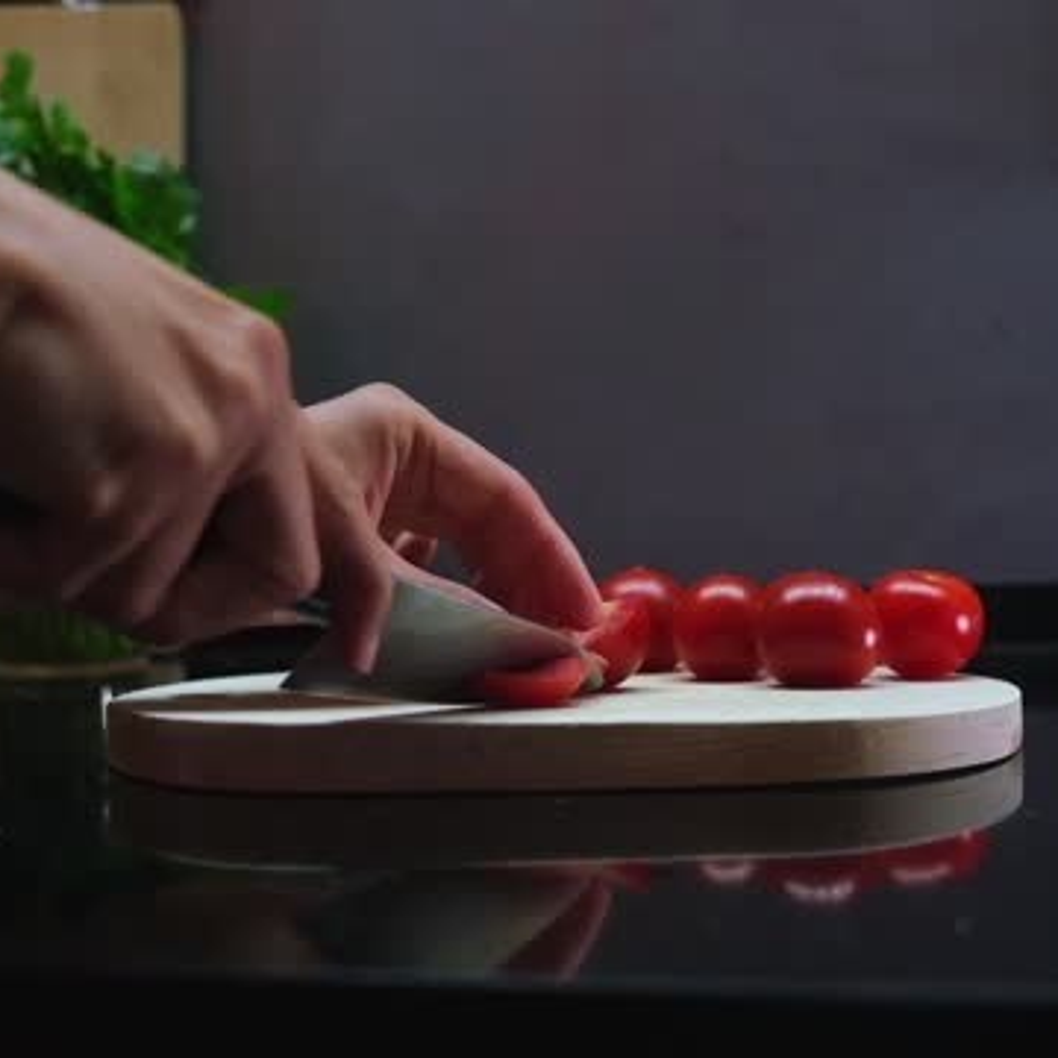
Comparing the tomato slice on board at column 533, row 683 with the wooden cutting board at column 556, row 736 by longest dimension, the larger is the wooden cutting board.
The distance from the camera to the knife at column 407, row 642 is 65 cm.
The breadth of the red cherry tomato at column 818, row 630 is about 4 cm.
